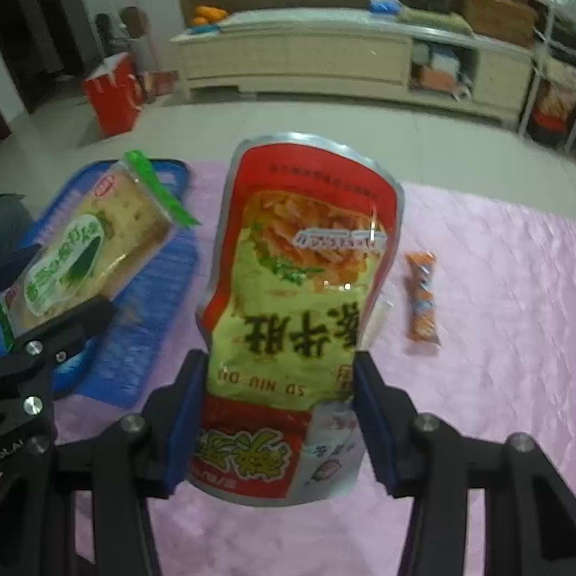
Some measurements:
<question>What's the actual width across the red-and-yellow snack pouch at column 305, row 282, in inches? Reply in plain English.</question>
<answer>A grasp on the red-and-yellow snack pouch at column 305, row 282 requires a jaw opening of about 2.2 in.</answer>
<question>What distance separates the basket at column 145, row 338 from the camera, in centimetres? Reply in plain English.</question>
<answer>The basket at column 145, row 338 has a depth from the camera of 33.2 cm.</answer>
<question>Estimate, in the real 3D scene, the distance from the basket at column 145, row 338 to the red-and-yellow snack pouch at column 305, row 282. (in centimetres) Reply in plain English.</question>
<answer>distance from the basket at column 145, row 338 to the red-and-yellow snack pouch at column 305, row 282 is roughly 27.7 cm</answer>
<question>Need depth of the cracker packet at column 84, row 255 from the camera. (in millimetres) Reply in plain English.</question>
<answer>The cracker packet at column 84, row 255 appears at a camera distance of 143 mm.</answer>
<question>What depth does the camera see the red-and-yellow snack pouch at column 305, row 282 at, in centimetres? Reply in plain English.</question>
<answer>The camera sees the red-and-yellow snack pouch at column 305, row 282 at a depth of 10.7 cm.</answer>
